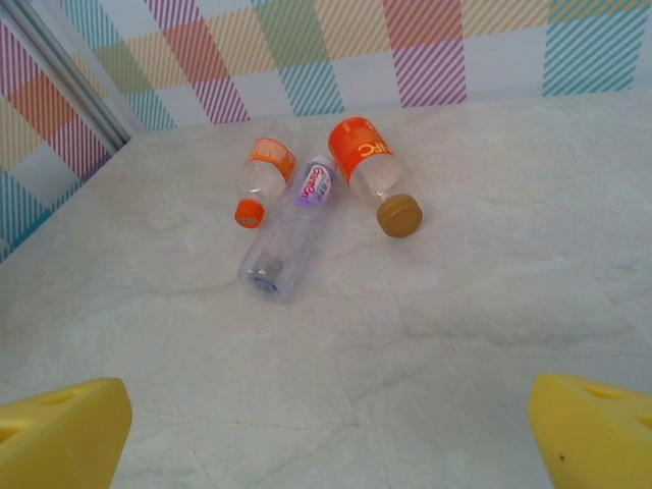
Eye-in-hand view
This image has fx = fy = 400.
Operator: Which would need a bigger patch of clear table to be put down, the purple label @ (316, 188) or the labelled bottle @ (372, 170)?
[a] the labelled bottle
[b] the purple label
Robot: [a] the labelled bottle
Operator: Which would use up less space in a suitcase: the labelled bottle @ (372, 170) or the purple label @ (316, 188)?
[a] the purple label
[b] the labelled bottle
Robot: [a] the purple label
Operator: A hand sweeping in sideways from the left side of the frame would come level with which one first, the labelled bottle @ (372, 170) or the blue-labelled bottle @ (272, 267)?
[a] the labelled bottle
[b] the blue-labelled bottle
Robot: [b] the blue-labelled bottle
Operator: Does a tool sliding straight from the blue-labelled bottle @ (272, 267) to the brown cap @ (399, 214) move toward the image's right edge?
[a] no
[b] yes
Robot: [b] yes
